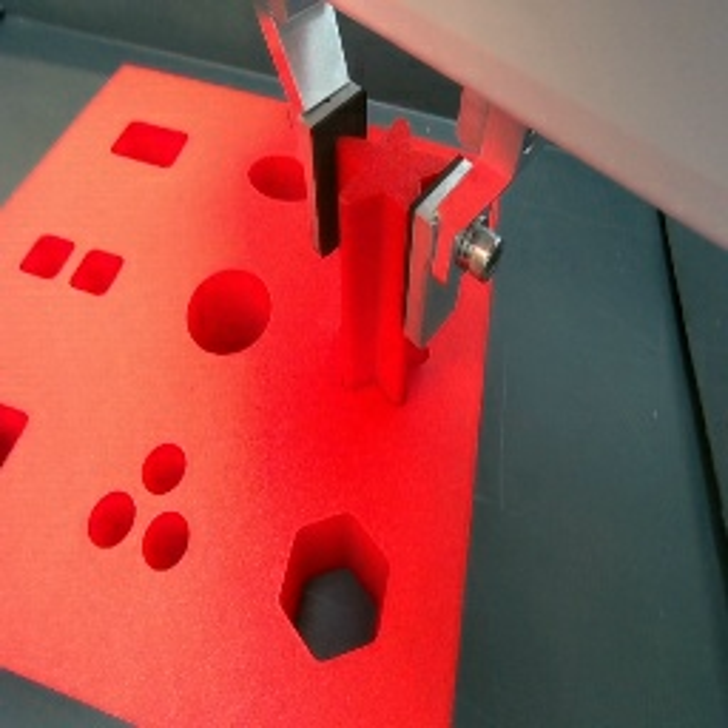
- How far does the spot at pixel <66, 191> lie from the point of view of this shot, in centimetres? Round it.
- 22 cm
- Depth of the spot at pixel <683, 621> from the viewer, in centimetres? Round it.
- 20 cm
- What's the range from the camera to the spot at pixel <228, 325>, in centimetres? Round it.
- 22 cm
